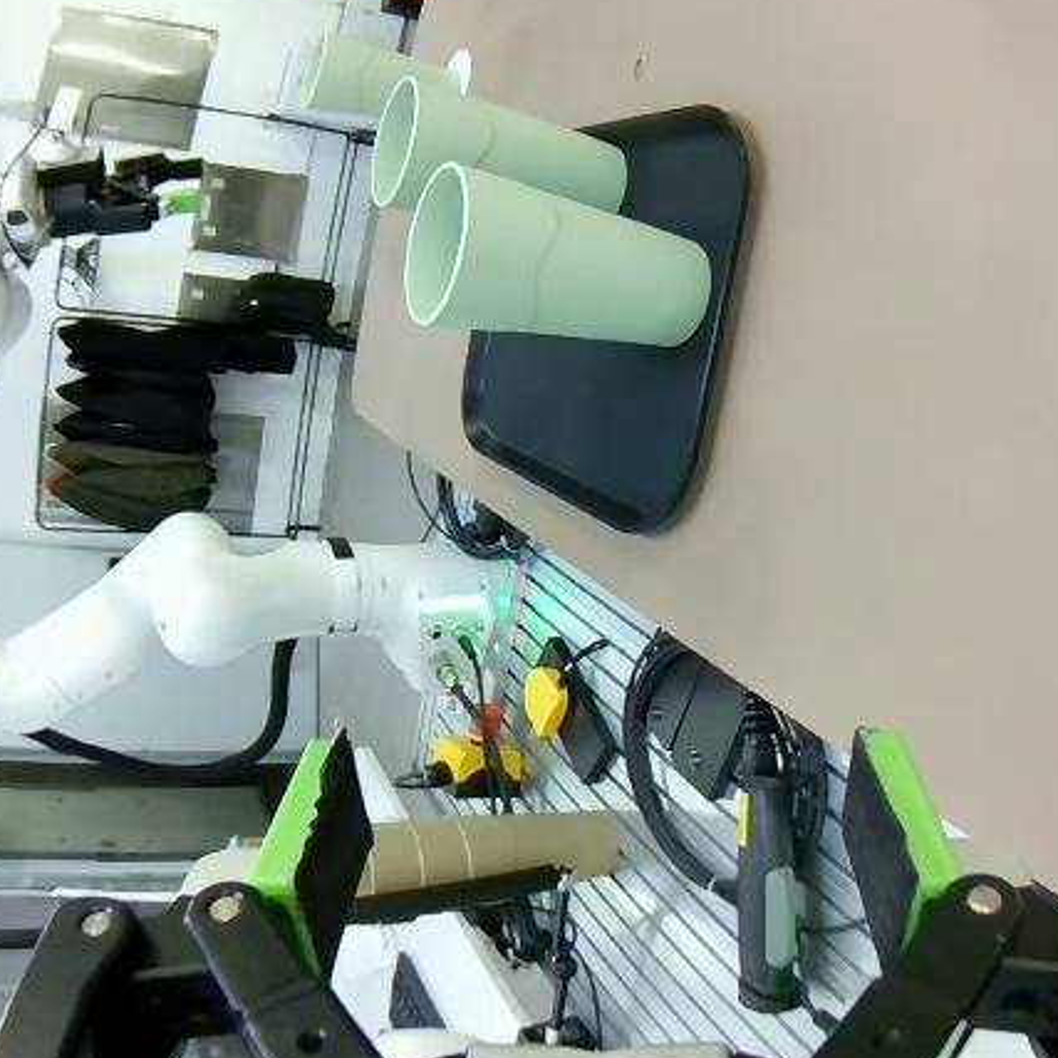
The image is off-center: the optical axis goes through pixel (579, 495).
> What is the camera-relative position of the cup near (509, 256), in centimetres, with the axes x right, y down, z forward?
-3.5, -12.3, 43.2
